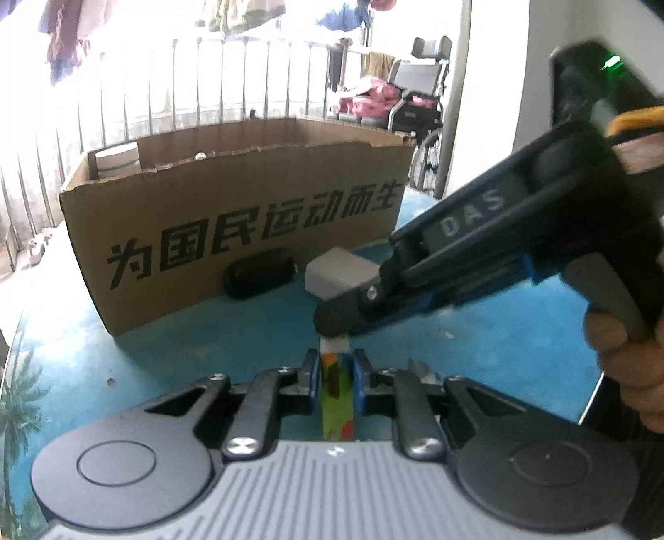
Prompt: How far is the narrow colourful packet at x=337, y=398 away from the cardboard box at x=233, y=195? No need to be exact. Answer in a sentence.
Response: I get 15 cm.

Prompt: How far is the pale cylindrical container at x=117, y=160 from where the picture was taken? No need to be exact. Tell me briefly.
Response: About 25 cm from the camera.

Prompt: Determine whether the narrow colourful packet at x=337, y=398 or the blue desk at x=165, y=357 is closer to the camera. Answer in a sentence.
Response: That's the narrow colourful packet.

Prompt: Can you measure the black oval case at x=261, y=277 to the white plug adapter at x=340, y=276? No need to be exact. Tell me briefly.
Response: Looks like 6 cm.

